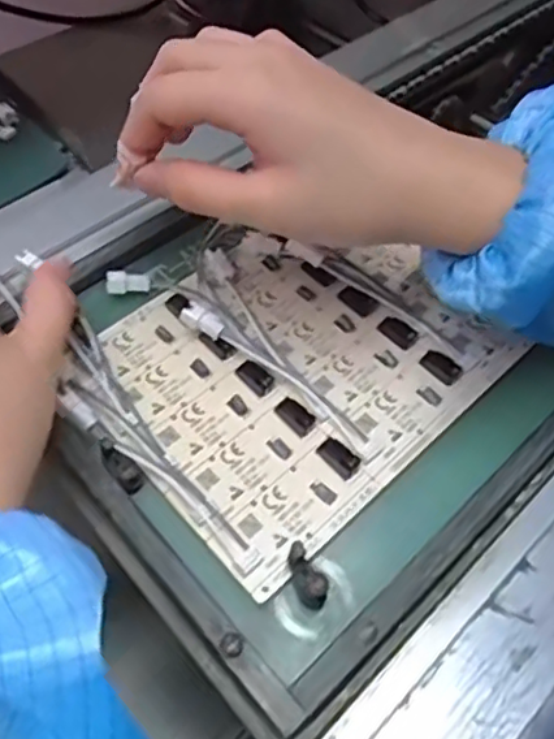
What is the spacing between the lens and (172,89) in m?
0.266

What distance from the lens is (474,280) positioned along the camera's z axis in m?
0.275

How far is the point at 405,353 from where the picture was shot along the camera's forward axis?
0.335 m

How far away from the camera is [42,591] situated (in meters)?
0.173

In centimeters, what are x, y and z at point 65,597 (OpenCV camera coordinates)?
(-4.7, 5.0, 17.1)

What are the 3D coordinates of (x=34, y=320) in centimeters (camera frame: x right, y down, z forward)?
(-8.6, -1.7, 25.8)

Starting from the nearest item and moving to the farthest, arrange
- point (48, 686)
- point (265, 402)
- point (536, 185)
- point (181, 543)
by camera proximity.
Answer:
point (48, 686) → point (536, 185) → point (181, 543) → point (265, 402)

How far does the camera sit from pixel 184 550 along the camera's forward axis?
27.7cm

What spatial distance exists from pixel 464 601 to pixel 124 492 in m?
0.125

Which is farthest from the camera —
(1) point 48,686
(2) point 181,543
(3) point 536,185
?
(2) point 181,543

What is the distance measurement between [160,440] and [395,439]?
9.6cm

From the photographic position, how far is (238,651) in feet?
0.834

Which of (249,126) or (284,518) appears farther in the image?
(284,518)

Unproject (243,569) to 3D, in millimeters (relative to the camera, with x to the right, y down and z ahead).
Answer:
(-12, 70, 278)

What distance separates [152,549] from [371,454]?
3.69 inches

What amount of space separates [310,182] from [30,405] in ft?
0.401

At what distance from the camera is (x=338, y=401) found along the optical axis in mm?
321

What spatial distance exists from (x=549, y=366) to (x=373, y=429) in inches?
3.45

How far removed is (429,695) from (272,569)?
6.3 centimetres

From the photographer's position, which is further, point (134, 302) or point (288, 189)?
point (134, 302)

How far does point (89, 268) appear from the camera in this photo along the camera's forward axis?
336mm

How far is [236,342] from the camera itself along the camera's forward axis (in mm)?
322

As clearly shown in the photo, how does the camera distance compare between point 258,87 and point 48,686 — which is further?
point 258,87
